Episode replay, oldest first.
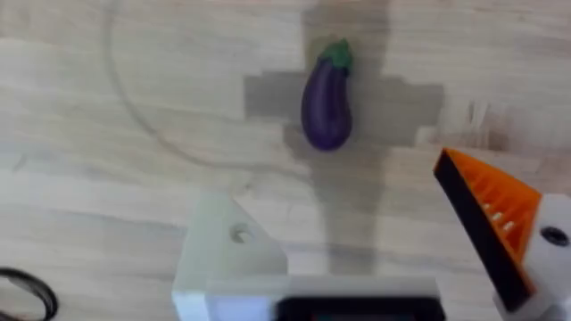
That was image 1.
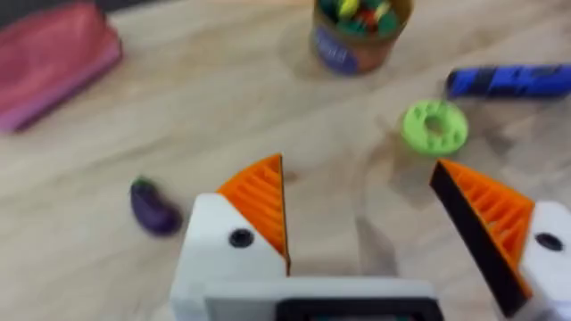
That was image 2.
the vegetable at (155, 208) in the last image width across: 0.046 meters
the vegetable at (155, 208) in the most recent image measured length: 0.084 meters
